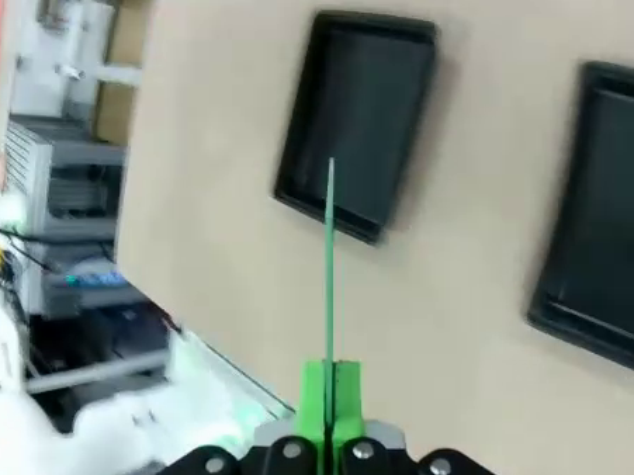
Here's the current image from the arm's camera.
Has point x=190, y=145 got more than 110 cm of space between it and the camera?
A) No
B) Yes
A) No

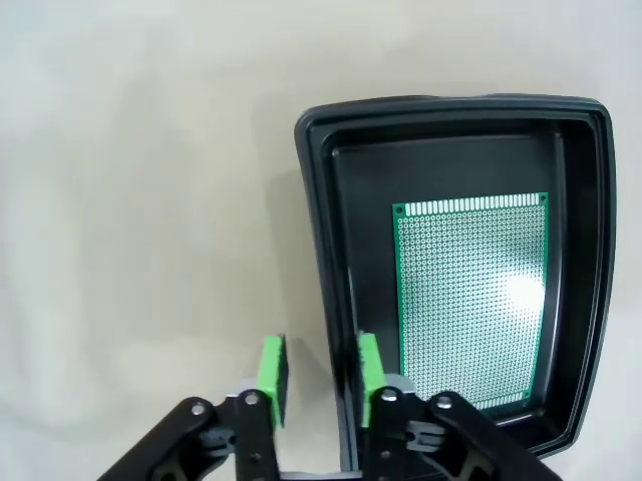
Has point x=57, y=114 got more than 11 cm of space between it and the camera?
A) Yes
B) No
A) Yes

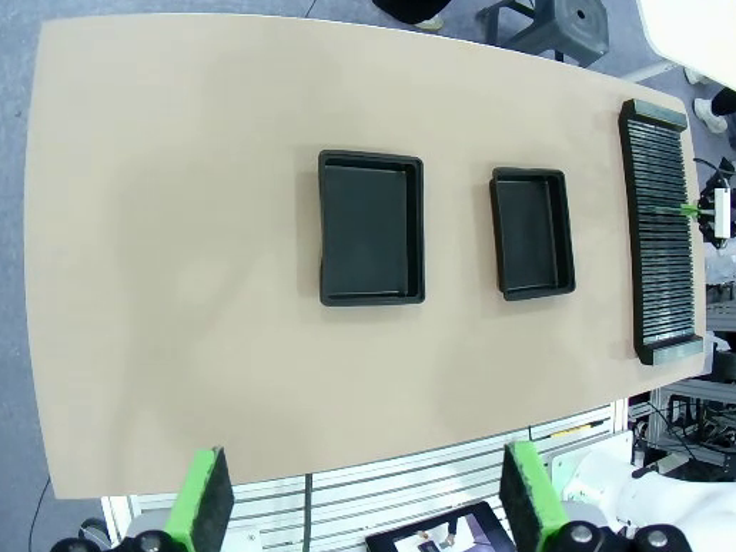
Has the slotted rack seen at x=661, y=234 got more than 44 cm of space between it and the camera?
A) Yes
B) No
A) Yes

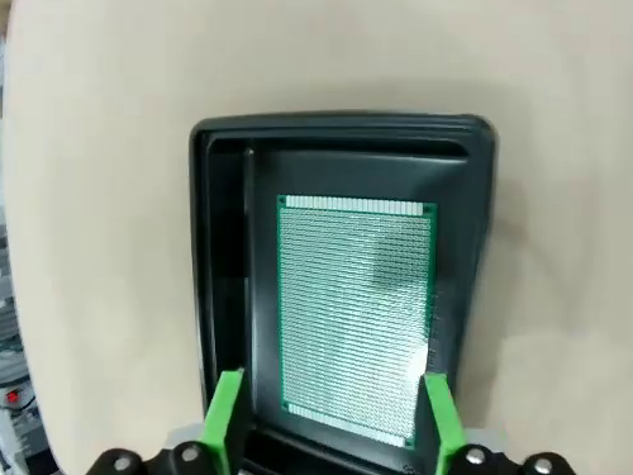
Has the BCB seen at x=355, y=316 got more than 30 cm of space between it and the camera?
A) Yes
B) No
B) No

